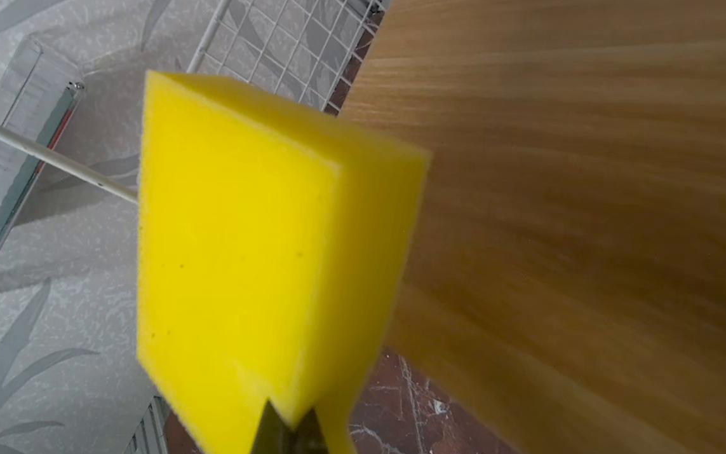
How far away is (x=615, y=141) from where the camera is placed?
116mm

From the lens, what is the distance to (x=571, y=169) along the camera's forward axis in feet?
0.40

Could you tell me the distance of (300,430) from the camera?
0.277ft

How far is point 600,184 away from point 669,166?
0.01 metres

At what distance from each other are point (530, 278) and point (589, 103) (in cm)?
4.6

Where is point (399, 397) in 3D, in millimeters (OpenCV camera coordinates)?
(28, 144, 429)

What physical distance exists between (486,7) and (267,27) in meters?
0.55

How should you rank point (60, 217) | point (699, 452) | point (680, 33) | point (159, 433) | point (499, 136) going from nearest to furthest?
1. point (699, 452)
2. point (680, 33)
3. point (499, 136)
4. point (60, 217)
5. point (159, 433)

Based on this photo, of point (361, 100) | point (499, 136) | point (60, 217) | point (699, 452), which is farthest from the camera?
point (60, 217)

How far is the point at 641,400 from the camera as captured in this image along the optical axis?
98 millimetres

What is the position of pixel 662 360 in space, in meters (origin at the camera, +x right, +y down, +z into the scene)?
(0.056, 0.023, 0.098)

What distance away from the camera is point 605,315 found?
0.349 feet

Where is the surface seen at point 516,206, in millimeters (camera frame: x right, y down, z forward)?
(40, -6, 127)

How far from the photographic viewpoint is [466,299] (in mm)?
129

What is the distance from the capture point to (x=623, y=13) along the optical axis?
124 millimetres

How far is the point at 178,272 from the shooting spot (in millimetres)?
101

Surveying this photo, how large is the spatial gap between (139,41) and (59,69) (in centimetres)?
10.9

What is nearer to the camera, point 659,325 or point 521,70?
point 659,325

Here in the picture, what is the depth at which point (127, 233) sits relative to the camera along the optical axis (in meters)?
0.61

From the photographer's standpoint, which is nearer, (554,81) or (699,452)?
(699,452)

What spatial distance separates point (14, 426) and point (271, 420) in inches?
30.85

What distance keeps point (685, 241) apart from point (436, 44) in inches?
4.08
